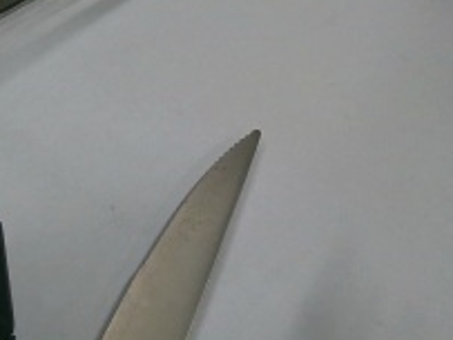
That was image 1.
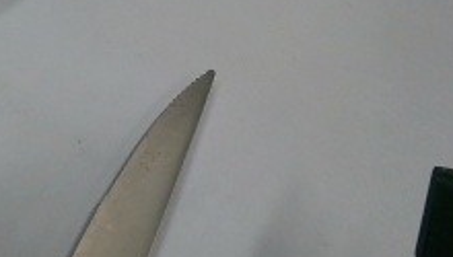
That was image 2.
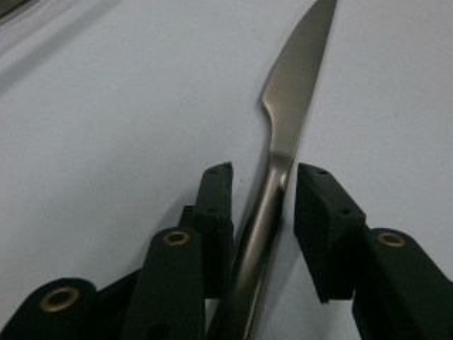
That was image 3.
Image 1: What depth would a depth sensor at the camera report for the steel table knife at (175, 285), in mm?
134 mm.
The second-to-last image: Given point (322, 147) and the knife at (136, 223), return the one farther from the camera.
Point (322, 147).
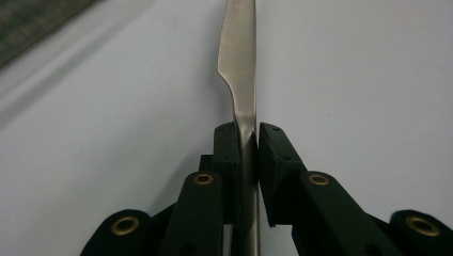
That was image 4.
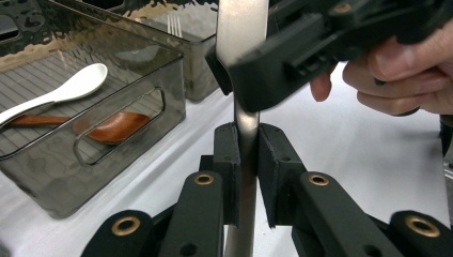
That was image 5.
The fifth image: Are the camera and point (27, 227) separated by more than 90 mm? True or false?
True.
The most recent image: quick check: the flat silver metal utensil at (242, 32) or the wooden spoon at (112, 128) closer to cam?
The flat silver metal utensil.
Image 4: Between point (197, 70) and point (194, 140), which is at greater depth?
Point (197, 70).
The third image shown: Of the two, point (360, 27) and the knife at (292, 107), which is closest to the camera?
The knife at (292, 107).
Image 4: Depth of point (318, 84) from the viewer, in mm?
146 mm.
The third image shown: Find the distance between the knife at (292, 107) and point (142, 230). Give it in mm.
78 mm.
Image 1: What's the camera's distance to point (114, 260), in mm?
138 mm.
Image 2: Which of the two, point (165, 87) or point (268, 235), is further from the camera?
Point (165, 87).
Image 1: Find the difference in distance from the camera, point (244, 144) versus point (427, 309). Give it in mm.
29 mm.
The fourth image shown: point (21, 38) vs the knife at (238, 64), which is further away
Point (21, 38).
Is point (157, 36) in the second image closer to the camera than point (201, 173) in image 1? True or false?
False.
